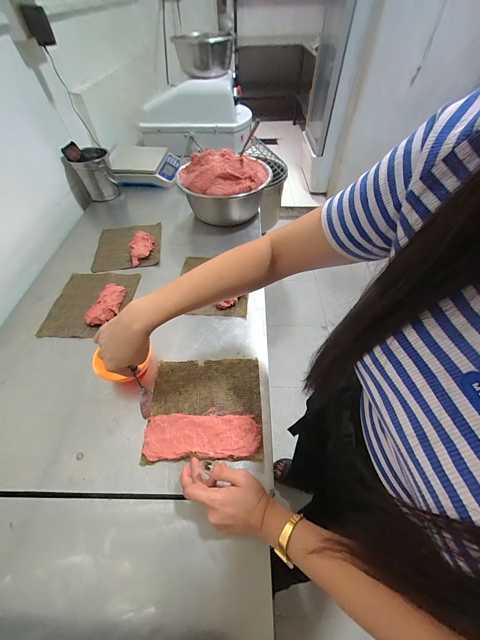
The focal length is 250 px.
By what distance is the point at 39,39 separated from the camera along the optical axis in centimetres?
70.5

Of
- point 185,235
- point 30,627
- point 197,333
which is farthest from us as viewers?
point 185,235

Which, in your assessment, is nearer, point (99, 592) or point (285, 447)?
point (99, 592)

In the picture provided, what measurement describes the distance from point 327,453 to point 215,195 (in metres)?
1.044

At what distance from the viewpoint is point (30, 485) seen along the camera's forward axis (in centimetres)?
39.2

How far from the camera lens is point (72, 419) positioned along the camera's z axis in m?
0.458

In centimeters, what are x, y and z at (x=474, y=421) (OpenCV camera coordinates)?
(13.7, 5.9, 14.8)

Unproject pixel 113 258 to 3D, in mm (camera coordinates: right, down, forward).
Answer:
(-356, -175, 717)

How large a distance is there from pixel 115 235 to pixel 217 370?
0.568 metres

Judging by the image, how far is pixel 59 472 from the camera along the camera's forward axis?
0.402 meters

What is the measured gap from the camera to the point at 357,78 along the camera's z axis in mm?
1625

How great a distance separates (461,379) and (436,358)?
1.8 centimetres

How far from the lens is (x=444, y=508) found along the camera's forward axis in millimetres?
150

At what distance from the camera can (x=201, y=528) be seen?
0.361m

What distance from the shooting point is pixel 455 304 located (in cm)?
16.4

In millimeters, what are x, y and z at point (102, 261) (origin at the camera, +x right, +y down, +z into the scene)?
(-382, -161, 704)

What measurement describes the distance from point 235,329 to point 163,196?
2.324ft

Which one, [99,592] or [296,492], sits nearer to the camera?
[99,592]

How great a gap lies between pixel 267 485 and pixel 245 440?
7.1cm

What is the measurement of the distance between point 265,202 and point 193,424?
131.1 cm

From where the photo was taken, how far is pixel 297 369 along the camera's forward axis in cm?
136.8

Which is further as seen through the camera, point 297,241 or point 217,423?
point 217,423

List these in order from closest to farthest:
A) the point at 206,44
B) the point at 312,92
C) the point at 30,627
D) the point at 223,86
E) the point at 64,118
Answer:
1. the point at 30,627
2. the point at 64,118
3. the point at 206,44
4. the point at 223,86
5. the point at 312,92
